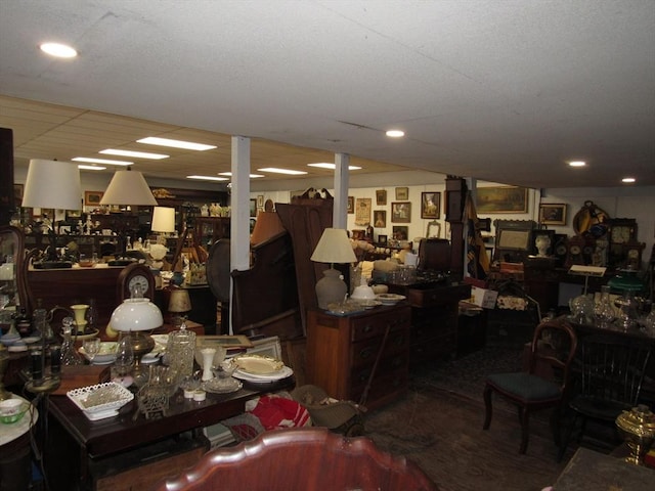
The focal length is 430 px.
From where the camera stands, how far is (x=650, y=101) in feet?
7.69

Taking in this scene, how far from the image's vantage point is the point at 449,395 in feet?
14.0

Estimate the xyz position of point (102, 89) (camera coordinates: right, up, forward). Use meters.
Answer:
(-1.24, 0.86, 2.39)

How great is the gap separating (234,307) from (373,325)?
47.2 inches

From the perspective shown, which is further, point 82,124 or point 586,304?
point 82,124

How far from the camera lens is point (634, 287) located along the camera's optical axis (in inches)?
151

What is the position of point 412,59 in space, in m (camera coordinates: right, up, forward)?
(0.36, 0.78, 1.81)

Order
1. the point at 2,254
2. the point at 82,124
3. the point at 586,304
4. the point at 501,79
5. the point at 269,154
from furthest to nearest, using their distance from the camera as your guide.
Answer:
the point at 269,154 > the point at 82,124 > the point at 586,304 > the point at 2,254 > the point at 501,79

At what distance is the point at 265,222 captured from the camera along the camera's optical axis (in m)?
4.25

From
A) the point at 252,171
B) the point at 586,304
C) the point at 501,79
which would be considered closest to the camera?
the point at 501,79

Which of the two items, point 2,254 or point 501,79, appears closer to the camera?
point 501,79

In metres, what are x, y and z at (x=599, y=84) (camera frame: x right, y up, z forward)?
(1.30, 0.77, 2.07)

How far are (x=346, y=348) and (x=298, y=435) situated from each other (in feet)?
9.84

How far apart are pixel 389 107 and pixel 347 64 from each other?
0.76 m

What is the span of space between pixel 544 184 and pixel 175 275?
242 inches

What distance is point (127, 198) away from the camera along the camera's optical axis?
13.3 feet

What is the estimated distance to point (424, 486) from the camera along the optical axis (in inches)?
23.9

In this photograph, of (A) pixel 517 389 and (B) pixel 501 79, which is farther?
(A) pixel 517 389

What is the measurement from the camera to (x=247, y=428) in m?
2.49

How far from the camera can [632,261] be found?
7121 mm

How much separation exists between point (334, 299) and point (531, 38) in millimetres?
2619

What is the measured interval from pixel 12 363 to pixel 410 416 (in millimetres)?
2967

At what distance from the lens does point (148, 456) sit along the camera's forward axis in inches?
77.1
